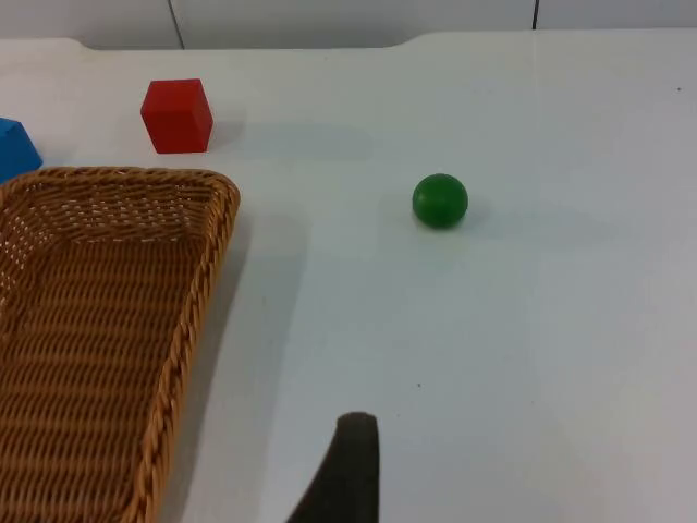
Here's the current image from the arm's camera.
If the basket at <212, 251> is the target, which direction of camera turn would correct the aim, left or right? left
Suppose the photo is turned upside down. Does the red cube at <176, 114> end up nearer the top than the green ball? no
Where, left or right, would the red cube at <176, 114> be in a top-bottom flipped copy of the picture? left
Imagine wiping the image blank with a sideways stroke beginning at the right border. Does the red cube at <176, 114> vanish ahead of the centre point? no
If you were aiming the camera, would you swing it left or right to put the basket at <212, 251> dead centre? left
